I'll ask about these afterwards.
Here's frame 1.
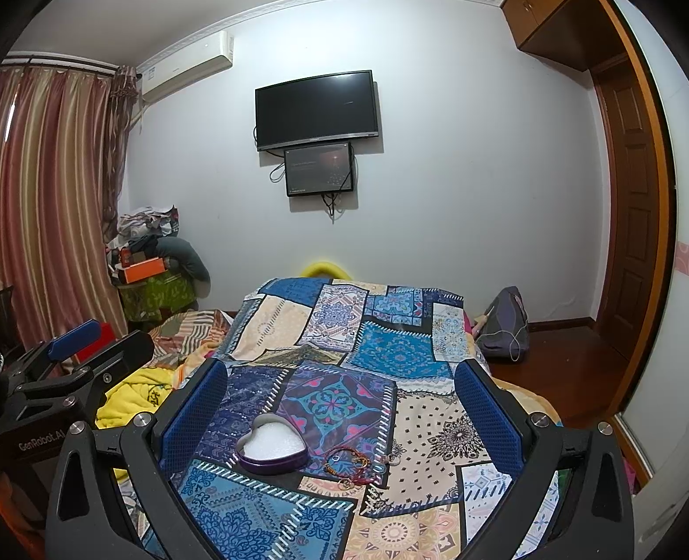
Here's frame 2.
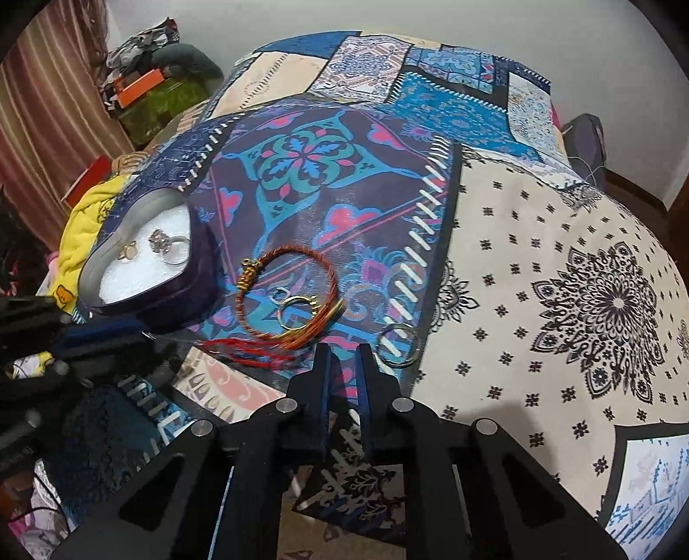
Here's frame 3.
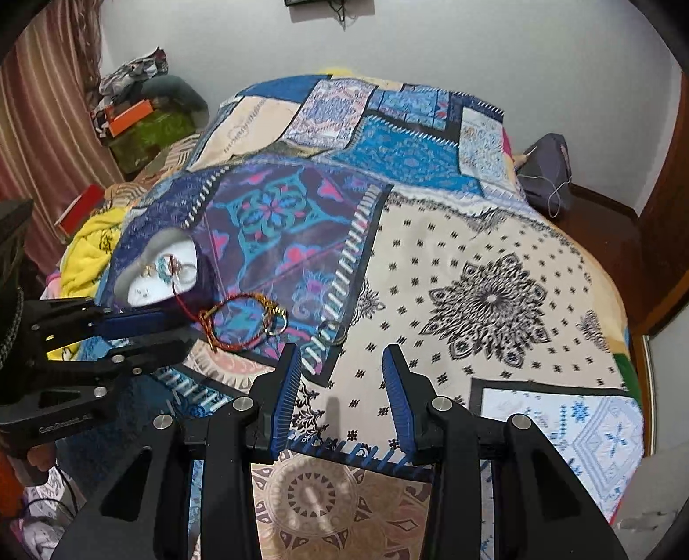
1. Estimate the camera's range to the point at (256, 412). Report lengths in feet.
0.2
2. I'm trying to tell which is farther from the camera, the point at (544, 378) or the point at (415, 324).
point at (415, 324)
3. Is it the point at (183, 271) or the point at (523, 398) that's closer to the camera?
point at (523, 398)
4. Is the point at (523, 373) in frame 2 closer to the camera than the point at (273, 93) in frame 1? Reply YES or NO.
YES
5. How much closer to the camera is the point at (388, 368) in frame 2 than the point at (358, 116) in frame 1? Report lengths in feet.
4.0
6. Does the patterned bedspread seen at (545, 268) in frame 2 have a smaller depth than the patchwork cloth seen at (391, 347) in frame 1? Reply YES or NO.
YES
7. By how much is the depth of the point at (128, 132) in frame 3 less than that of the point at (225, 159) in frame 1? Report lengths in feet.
1.8
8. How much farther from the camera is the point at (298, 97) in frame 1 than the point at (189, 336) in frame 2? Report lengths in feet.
4.0
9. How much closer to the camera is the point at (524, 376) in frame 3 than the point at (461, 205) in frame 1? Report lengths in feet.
4.4
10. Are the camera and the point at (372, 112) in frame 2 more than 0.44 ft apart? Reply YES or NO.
YES
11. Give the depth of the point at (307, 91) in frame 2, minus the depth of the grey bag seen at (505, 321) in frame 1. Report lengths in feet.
-3.1
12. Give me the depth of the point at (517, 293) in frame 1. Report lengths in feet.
4.8
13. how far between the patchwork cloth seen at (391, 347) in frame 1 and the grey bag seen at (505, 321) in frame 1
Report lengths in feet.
3.3
